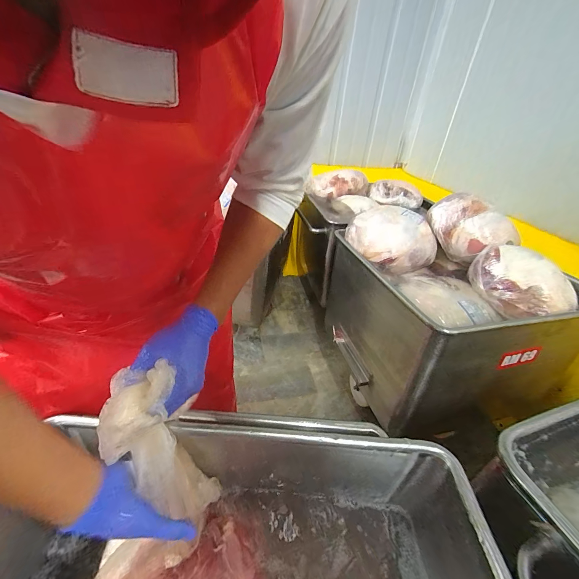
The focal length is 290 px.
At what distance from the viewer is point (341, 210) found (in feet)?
4.93

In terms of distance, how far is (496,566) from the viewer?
0.33 metres

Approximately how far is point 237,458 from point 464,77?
214.2 cm

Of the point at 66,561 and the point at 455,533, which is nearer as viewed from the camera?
the point at 455,533

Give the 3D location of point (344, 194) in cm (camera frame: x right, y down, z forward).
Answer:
(30.1, -52.1, 157.9)

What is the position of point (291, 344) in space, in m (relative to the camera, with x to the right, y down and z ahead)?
(0.013, 0.292, 1.542)

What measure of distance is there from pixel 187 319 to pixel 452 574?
507 millimetres

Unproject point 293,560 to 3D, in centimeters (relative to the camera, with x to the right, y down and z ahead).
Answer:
(0.7, 44.1, 47.1)

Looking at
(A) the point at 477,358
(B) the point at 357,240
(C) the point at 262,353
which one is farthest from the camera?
(C) the point at 262,353

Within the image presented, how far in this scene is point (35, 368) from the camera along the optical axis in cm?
42.6

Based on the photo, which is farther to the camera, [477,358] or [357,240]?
[357,240]

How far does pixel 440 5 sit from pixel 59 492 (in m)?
2.50

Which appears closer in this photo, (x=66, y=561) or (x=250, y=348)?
(x=66, y=561)

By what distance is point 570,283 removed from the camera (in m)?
0.83

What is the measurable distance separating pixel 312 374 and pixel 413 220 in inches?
31.83

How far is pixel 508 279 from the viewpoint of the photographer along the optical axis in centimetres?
85.7

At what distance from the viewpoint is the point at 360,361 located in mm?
1040

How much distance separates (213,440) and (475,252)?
3.104 feet

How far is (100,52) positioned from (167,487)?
504 mm

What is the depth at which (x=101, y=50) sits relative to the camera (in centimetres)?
12.2

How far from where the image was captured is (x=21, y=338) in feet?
1.35

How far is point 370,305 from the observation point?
97.0 centimetres

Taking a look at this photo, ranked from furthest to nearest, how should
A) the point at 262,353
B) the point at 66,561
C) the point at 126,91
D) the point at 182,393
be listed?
the point at 262,353 > the point at 66,561 > the point at 182,393 > the point at 126,91
